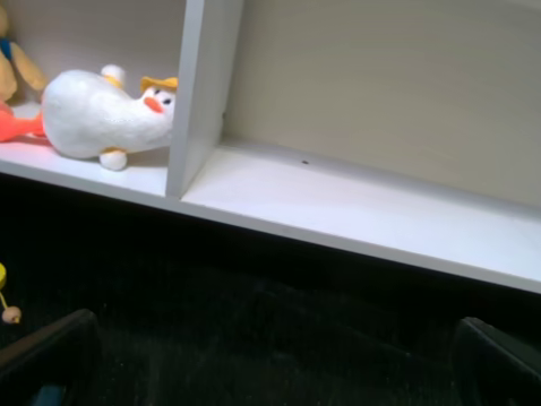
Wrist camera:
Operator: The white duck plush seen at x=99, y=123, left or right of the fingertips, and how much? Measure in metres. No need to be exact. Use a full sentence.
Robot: Seen from the wrist camera, the white duck plush seen at x=99, y=123 is offset from the fingertips by 0.15 metres left.
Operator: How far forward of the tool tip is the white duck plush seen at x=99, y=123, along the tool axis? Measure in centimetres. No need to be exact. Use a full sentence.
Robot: The approach depth from the fingertips to the white duck plush seen at x=99, y=123 is about 23 centimetres.
